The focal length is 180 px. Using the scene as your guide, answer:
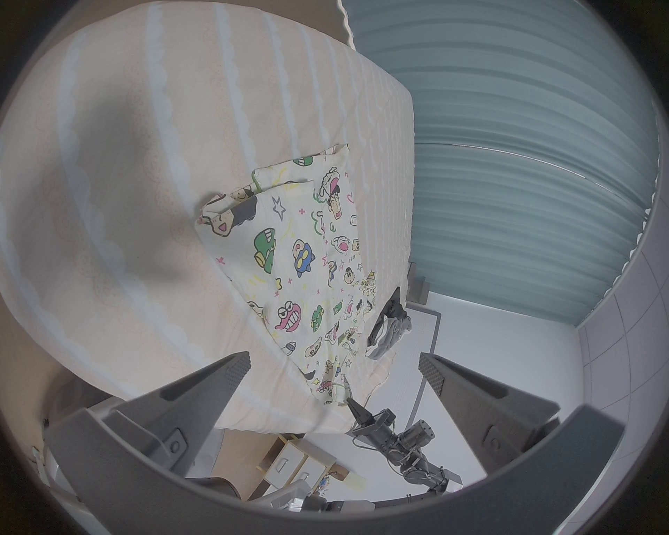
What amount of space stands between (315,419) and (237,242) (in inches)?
24.60

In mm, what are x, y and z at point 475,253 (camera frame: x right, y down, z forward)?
(1340, -131, 1446)

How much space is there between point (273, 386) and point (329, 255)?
0.25m

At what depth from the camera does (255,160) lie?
170 mm

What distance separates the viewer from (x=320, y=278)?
0.30 metres

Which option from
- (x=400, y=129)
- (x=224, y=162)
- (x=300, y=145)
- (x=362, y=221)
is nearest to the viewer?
(x=224, y=162)

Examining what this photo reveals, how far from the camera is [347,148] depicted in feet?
0.93

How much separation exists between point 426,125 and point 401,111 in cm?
58.3

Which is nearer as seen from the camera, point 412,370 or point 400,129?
point 400,129

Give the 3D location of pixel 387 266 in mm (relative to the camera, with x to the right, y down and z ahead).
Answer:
(254, -6, 837)

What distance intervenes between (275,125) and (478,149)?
145.8cm

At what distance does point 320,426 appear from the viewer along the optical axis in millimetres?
553

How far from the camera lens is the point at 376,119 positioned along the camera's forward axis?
1.351ft

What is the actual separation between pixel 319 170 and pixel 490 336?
229.4cm

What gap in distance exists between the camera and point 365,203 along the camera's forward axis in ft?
1.49

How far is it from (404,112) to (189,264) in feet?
3.37

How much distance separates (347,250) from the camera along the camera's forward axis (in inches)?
15.64

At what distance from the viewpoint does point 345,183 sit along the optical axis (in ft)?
1.07

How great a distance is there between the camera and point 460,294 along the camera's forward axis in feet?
6.12

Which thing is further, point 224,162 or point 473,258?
point 473,258

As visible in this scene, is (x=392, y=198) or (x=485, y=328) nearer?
(x=392, y=198)

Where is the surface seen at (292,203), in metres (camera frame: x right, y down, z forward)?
(-0.052, -0.079, 0.216)

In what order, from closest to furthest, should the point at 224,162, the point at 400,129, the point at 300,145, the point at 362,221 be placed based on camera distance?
the point at 224,162, the point at 300,145, the point at 362,221, the point at 400,129
